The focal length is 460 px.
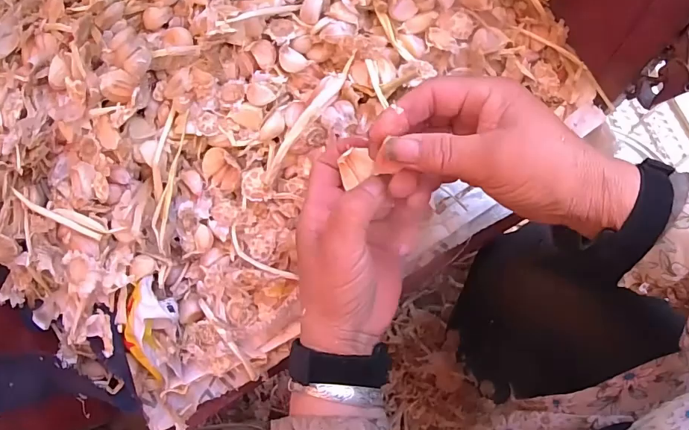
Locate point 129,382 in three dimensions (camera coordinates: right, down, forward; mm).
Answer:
(-185, 122, 325)

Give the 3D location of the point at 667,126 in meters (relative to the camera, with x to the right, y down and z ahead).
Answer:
(0.431, -0.137, 0.510)

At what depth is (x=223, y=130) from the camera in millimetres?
350

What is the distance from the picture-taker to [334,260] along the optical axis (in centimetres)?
25.0

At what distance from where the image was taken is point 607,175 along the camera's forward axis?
0.206 m

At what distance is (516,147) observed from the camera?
21.2 cm

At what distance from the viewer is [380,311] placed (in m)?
0.282

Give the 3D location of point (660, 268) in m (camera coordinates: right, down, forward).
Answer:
(0.164, 0.027, 0.198)

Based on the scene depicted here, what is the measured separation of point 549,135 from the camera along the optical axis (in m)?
0.211

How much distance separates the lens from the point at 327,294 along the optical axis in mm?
254

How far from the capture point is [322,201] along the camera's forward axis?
28.1 centimetres

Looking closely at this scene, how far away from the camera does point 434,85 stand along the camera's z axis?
0.781 feet
